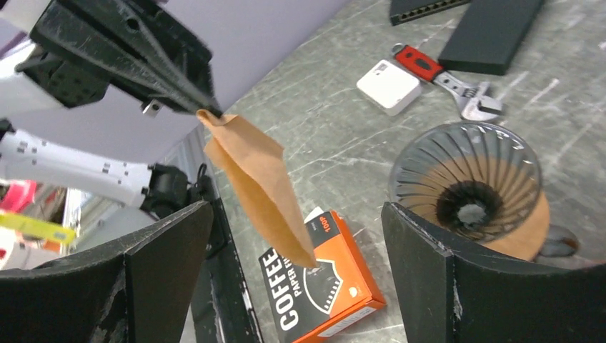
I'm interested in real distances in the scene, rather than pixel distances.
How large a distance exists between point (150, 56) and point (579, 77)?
19.61 inches

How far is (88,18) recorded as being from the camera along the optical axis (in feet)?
0.66

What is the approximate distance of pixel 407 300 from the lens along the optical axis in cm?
11.2

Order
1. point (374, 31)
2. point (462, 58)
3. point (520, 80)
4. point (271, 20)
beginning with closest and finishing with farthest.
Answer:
point (520, 80), point (462, 58), point (374, 31), point (271, 20)

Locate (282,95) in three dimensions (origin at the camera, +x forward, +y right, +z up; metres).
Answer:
(0.713, -0.060, 0.172)

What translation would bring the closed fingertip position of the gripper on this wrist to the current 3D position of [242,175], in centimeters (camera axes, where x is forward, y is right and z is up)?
(3.9, -3.4, 1.5)

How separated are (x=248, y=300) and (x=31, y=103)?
0.39 meters

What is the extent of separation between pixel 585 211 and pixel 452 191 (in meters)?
0.16

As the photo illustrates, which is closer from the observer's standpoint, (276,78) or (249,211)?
(249,211)

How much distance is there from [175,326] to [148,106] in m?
0.20

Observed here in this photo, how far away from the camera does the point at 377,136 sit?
0.52m

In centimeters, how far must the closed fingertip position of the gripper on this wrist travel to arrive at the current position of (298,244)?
6.1

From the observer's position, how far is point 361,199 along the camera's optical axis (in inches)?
18.87

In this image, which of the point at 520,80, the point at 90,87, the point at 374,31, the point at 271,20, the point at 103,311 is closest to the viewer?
the point at 103,311

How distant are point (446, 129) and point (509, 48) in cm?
27.6

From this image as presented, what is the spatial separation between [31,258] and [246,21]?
2.427 feet

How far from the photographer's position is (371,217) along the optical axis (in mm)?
456

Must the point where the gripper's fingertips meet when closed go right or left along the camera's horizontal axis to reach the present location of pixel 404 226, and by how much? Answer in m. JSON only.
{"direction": "right", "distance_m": 0.042}

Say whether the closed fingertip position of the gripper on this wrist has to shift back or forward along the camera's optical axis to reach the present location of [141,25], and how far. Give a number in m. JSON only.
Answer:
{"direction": "forward", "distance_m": 0.055}

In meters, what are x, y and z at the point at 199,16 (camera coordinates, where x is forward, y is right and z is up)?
(0.661, -0.235, 0.329)

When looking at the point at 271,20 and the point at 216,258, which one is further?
the point at 271,20

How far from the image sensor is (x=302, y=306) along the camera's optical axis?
0.39 m

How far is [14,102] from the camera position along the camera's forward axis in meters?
0.34

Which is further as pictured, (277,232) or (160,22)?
(160,22)

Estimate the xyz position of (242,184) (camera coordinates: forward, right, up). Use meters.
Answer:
(0.190, -0.040, -0.009)

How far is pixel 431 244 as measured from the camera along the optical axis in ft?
0.30

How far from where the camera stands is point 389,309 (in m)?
0.38
